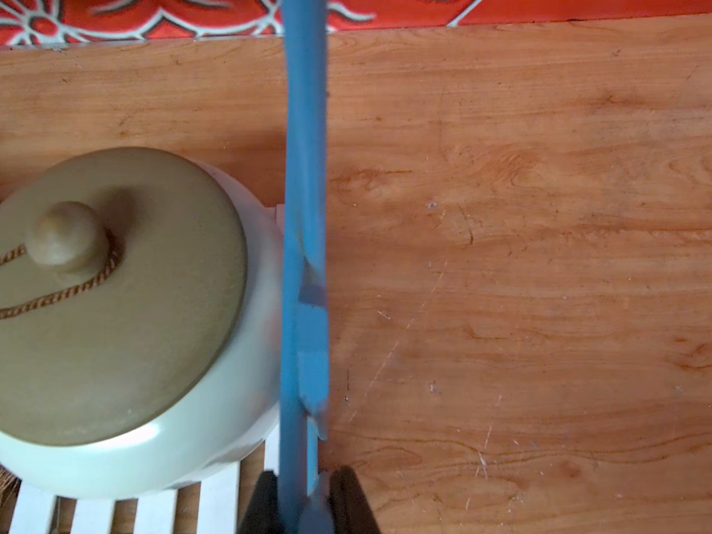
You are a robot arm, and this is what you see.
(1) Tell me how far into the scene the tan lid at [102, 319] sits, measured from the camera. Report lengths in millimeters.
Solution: 105 mm
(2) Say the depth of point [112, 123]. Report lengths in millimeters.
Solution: 293 mm
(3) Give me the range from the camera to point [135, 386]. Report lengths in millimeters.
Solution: 102 mm
